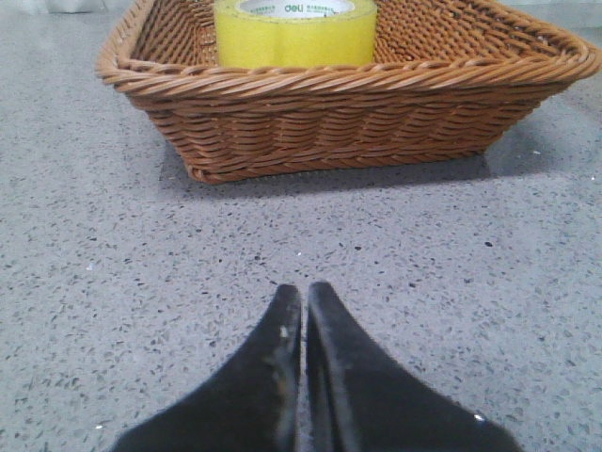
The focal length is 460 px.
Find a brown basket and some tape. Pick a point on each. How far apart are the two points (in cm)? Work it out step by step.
Brown basket: at (461, 70), depth ≈ 20.2 cm
Tape: at (302, 33), depth ≈ 27.2 cm
Gap in the image plane ≈ 8.0 cm
Depth gap = 27.2 − 20.2 = 7.0 cm
Distance = √(gap in the image plane² + depth gap²) = √(8.0² + 7.0²) = 10.6 cm
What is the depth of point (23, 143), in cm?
28.2
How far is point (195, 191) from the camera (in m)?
0.241
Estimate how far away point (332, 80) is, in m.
0.194
